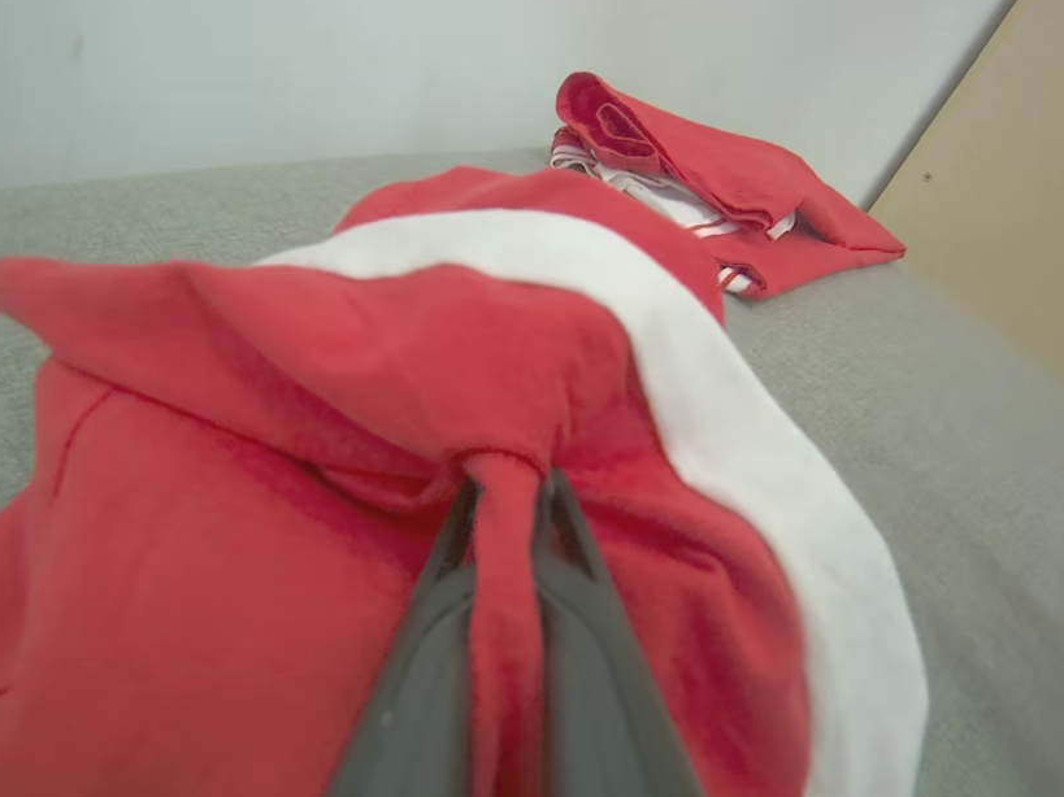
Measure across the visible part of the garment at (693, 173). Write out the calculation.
True size ≈ 20.2 cm
Edges: (565, 82), (833, 273)
Size in the image = √((833 − 565)² + (273 − 82)²) = 329 px
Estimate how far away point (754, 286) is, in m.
0.314
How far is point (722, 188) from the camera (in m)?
0.344
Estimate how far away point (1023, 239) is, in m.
1.006
